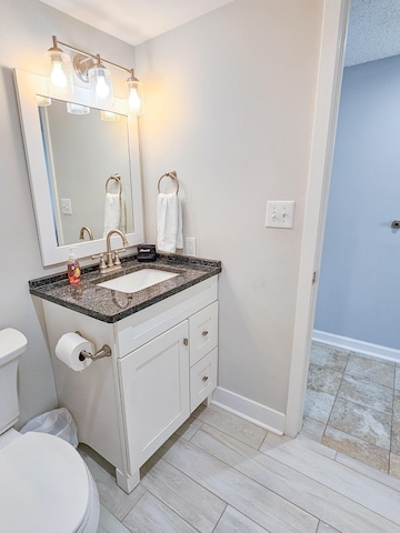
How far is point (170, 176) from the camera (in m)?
1.665
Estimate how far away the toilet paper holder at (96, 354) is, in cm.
110.3
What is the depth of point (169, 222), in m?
1.668
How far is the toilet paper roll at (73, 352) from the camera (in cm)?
109.0
